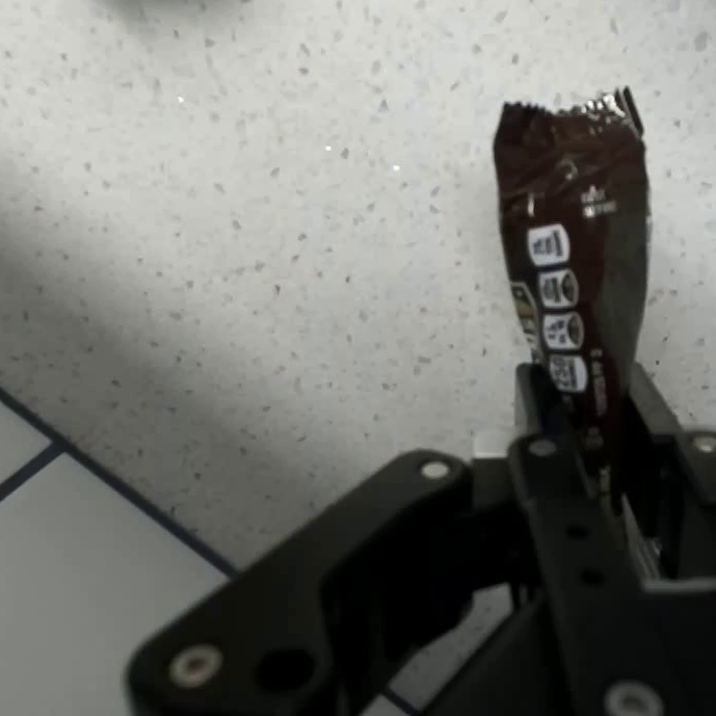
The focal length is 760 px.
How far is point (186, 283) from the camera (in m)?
0.239
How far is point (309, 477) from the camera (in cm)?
25.7
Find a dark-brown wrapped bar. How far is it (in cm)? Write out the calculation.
Pixel: (576, 264)
Edge pixels: (509, 278), (647, 267)
Apparent span = √((647 − 509)² + (278 − 267)²) = 138 px
True span ≈ 2.6 cm
Depth = focal length × true span ÷ apparent span = 760 × 2.6 ÷ 138 = 14.3 cm
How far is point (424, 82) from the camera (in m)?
0.205
